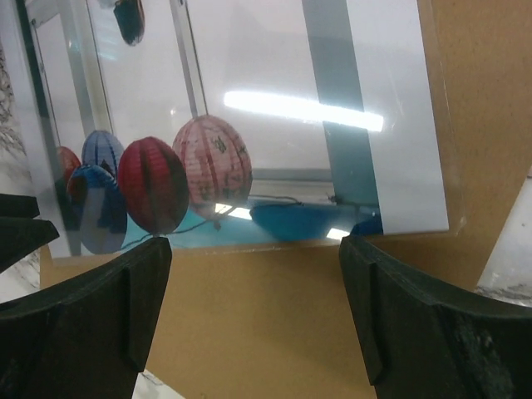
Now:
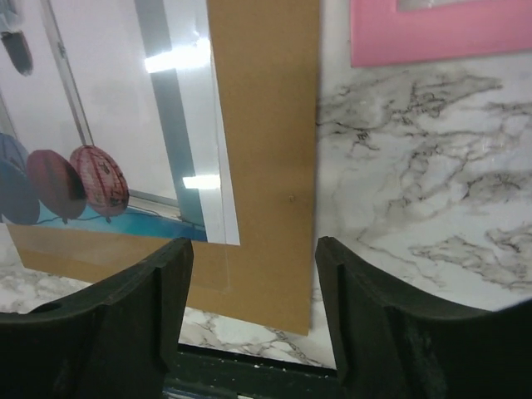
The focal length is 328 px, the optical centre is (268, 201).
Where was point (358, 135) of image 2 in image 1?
out of view
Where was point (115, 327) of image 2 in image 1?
on the gripper
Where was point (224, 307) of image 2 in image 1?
out of view
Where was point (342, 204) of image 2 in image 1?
out of view
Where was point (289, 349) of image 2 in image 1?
out of view
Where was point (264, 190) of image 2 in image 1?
out of view
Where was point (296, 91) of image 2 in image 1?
out of view
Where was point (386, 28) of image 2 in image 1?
out of view
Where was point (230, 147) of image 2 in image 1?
out of view
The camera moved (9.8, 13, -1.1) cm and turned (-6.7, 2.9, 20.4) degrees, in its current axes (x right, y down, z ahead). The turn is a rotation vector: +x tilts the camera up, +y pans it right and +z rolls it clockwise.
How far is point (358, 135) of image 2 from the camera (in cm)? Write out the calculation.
In image 1: out of view, so can't triangulate
Depth ≈ 18.2 cm
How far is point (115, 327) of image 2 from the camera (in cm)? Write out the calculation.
In image 1: it moves with the camera, so can't triangulate
Depth ≈ 7.5 cm
